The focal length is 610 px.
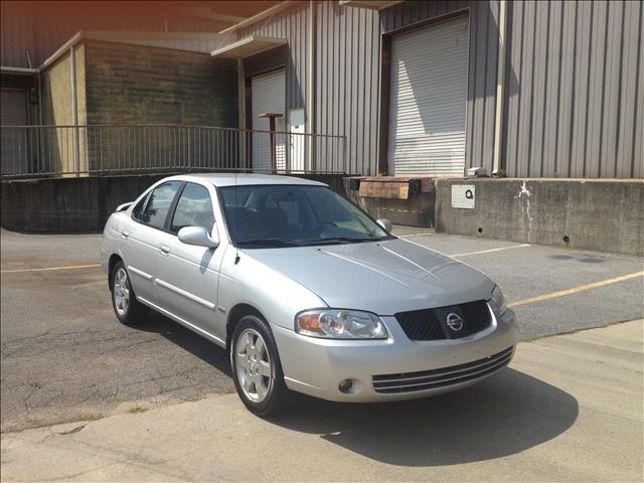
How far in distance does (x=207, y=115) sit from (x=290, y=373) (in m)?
17.9

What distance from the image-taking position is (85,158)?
16.7m

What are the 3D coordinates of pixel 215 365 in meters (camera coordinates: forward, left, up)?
(4.91, 0.86, -1.01)

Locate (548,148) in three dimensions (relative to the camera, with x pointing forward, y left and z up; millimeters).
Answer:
(11586, -4335, 1778)

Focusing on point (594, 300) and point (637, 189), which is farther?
point (637, 189)

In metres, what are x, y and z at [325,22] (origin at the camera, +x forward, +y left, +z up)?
(17.52, -0.10, 6.32)

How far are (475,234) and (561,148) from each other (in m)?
2.33

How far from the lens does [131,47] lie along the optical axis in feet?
58.0

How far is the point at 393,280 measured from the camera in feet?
12.7

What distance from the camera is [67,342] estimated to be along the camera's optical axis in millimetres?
5383

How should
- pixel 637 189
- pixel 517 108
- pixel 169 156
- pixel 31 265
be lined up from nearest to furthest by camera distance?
1. pixel 31 265
2. pixel 637 189
3. pixel 517 108
4. pixel 169 156

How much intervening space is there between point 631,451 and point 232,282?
267 centimetres

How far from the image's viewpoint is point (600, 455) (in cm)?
348

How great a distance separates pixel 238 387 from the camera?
13.4 feet

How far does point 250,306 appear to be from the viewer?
399 centimetres

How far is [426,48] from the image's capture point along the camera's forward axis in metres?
14.7

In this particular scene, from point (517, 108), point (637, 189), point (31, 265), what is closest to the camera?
point (31, 265)

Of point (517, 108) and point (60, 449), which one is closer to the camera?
point (60, 449)

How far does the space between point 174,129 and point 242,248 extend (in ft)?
44.2

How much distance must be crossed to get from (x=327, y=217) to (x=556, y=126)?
7.90 metres

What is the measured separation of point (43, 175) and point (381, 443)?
12970 mm

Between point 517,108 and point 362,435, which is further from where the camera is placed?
point 517,108

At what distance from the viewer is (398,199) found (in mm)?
14734
